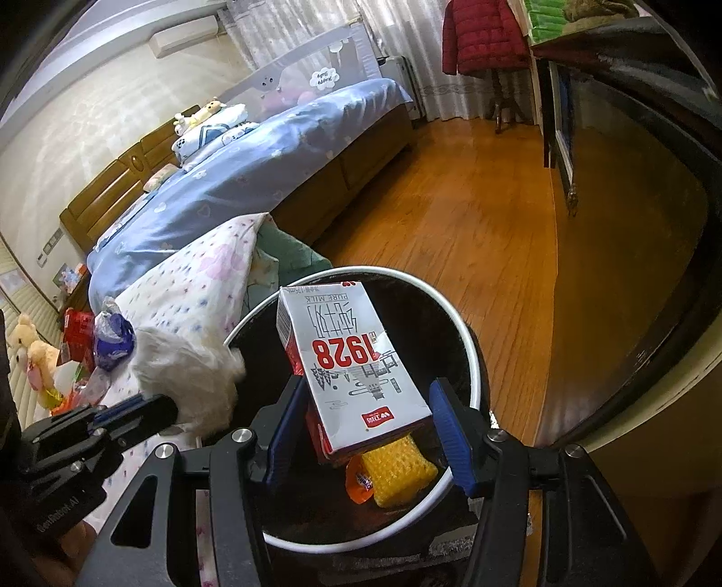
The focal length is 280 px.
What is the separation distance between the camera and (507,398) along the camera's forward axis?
0.506 m

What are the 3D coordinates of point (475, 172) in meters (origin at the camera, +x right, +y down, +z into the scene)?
(0.504, -0.633, 1.094)

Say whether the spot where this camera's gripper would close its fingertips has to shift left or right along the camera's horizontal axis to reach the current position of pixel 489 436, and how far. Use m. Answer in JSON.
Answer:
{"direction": "right", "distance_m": 0.036}

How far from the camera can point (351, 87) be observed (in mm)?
1039

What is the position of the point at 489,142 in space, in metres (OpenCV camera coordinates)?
(0.727, -0.983, 1.292)

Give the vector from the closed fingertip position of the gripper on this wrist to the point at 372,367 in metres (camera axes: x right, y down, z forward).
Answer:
(0.002, -0.011, -0.006)

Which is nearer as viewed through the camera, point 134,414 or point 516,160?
point 134,414

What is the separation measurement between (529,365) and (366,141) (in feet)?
3.561

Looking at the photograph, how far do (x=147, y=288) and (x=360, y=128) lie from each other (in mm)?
1045

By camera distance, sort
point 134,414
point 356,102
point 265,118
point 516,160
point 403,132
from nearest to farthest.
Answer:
point 134,414 < point 356,102 < point 516,160 < point 403,132 < point 265,118

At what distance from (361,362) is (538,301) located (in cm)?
66.8

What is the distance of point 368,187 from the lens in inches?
49.11

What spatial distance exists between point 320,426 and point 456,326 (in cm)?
9.4

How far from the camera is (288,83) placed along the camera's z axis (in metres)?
1.398

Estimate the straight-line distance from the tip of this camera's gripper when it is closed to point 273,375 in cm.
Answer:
14.0

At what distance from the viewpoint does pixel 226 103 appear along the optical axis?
1.637 m

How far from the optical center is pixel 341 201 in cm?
105.2

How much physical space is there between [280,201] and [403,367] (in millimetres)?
801

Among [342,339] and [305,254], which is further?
[305,254]

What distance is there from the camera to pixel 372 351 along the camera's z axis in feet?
0.423

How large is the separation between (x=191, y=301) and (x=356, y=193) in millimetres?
1023

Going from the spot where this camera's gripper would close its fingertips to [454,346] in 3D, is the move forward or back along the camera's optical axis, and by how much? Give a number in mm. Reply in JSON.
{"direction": "forward", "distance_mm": 28}

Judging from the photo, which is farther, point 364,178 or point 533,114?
point 533,114

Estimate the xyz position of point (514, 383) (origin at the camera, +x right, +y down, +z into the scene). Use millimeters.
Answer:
(317, 152, 521)

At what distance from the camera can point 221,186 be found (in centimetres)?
61.1

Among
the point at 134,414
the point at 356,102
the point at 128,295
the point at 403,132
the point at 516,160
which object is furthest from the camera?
the point at 403,132

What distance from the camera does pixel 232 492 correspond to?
0.052m
